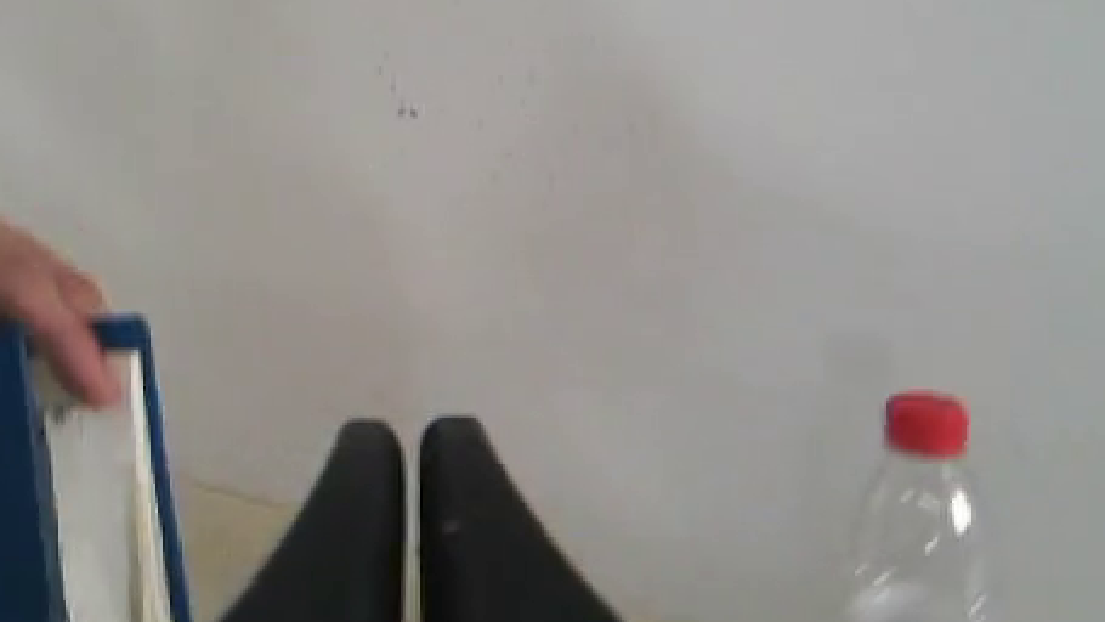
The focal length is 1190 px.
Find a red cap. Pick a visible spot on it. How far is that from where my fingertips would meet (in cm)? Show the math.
Where the fingertips would meet: at (418, 499), depth: about 12.0 cm
Red cap: at (926, 423), depth: about 50.4 cm
Ahead = object depth - fingertip depth = 50.4 - 12.0 = 38.4 cm
Right of the fingertips: about 21.1 cm
Down from the fingertips: about 6.9 cm
Straight-line distance = sqrt(ahead^2 + right^2 + down^2) = sqrt(38.4^2 + 21.1^2 + 6.9^2) = 44.4 cm
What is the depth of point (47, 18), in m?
1.01
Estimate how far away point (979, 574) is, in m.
0.52
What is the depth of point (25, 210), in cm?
107.2
